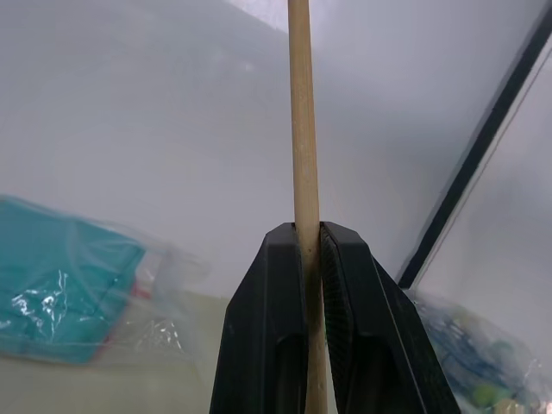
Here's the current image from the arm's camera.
Input: I'm wondering how far pixel (189, 57) is from the stick located at (302, 129). Measure in inches.
Output: roughly 16.6 in
Input: What depth would a depth sensor at the camera report for the stick located at (302, 129) (inches)?
Output: roughly 3.8 in
Input: Identify the one closer to the camera: pixel (518, 122) or pixel (189, 57).
Output: pixel (189, 57)
Input: Say how much deeper pixel (304, 232) sits than pixel (349, 265). Measure in inches.
Output: roughly 0.8 in
Input: Is pixel (109, 282) more remote from the camera than pixel (142, 256)?
Output: no
Input: Tell me the distance from the viewpoint to pixel (65, 316). Measure in inches.
Output: roughly 12.7 in
Input: Quick check: how far is pixel (349, 265) from pixel (304, 232) (inches)?
Output: roughly 0.9 in
